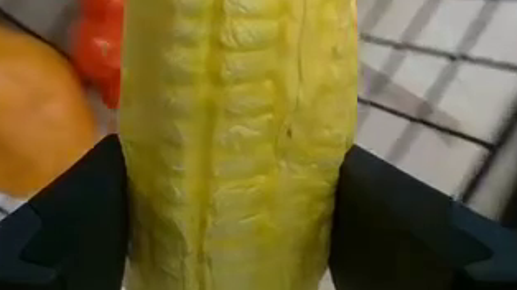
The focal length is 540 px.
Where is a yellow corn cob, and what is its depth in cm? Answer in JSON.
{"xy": [226, 27], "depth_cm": 7.8}
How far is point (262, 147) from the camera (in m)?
0.082
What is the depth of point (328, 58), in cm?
8.4
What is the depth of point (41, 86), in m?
0.202
